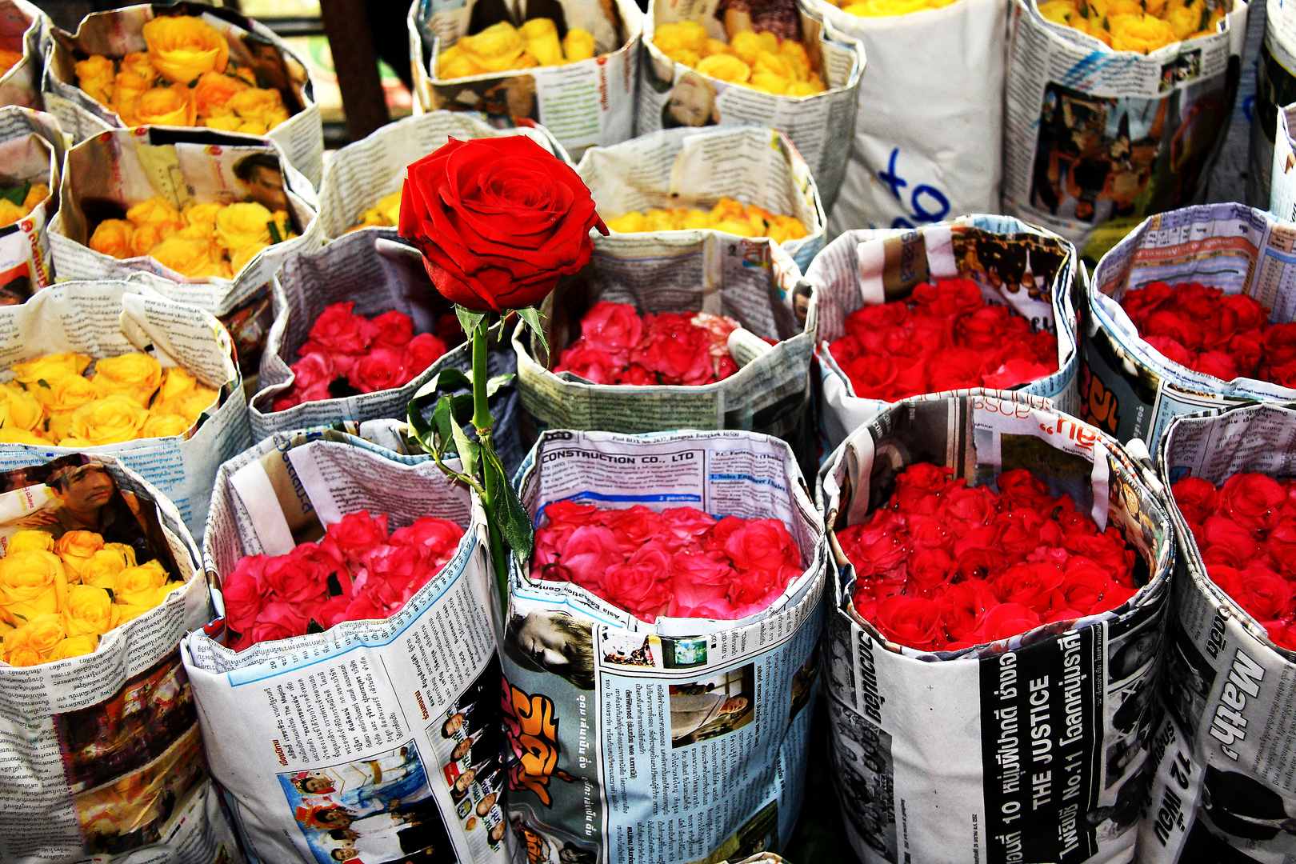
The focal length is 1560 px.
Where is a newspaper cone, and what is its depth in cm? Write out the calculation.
Position in the image: (936, 257)
Edges: (819, 316), (1074, 272)
Apparent size = sqrt((1074 - 819)^2 + (316 - 272)^2) = 259 px
Real size: about 17.9 cm
Distance from the camera = focal length * real size / apparent size = 1560 * 17.9 / 259 = 107.8 cm
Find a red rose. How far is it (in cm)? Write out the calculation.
Position in the image: (497, 221)
Edges: (401, 200), (606, 234)
Apparent size = sqrt((606 - 401)^2 + (234 - 200)^2) = 208 px
Real size: about 9.8 cm
Distance from the camera = focal length * real size / apparent size = 1560 * 9.8 / 208 = 73.5 cm
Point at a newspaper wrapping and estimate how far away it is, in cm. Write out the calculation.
Position in the image: (685, 289)
Edges: (516, 349), (814, 330)
Apparent size = sqrt((814 - 516)^2 + (349 - 330)^2) = 299 px
Real size: about 19.8 cm
Distance from the camera = focal length * real size / apparent size = 1560 * 19.8 / 299 = 103.3 cm
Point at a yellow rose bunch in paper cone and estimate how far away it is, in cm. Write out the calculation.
Position in the image: (183, 81)
Edges: (79, 62), (282, 98)
Apparent size = sqrt((282 - 79)^2 + (98 - 62)^2) = 206 px
Real size: about 16.2 cm
Distance from the camera = focal length * real size / apparent size = 1560 * 16.2 / 206 = 122.7 cm
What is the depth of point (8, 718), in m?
0.835
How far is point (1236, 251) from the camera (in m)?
1.065
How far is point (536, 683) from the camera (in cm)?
86.8
